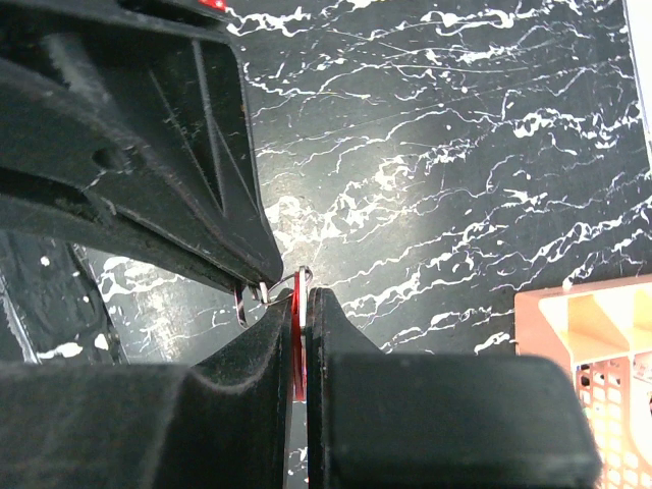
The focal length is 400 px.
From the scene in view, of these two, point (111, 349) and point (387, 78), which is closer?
point (111, 349)

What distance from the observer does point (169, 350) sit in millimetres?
411

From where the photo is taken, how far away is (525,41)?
1.582 feet

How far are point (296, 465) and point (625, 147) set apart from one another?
1.918 ft

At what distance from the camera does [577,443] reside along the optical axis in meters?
0.030

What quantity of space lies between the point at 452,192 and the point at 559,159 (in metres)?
0.159

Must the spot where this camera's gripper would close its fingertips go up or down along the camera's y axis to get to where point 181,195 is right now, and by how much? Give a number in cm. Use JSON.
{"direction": "up", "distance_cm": 2.9}

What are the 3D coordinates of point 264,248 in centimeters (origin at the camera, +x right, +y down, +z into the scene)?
(-2.1, 0.0, 13.8)

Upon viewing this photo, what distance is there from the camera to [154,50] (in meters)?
0.093

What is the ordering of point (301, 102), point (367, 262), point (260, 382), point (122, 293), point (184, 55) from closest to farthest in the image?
point (260, 382), point (184, 55), point (122, 293), point (301, 102), point (367, 262)

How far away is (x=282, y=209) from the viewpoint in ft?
1.402

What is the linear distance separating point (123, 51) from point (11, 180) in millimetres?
35

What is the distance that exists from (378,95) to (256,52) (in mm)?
138

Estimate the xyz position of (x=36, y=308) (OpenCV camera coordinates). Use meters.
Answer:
(-0.277, 0.057, 0.378)

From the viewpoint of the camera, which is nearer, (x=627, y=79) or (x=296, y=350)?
(x=296, y=350)

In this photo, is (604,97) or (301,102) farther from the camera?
(604,97)

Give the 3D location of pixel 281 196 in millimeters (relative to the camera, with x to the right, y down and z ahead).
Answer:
(-48, -55, 426)

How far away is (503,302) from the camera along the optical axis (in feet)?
1.654

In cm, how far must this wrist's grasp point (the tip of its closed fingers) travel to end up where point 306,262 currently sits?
28.9

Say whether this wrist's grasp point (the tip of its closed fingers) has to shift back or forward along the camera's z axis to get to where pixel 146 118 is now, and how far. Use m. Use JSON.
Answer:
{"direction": "back", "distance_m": 0.054}

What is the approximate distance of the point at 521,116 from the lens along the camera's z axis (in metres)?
0.489

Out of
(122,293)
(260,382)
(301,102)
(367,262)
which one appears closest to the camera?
(260,382)

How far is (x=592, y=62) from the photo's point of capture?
50.8 centimetres

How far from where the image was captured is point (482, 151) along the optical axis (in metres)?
0.480

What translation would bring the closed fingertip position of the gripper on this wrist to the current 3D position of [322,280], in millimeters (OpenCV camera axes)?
(3, 19, 295)

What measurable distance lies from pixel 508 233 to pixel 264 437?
0.497 meters

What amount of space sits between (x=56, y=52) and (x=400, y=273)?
426mm
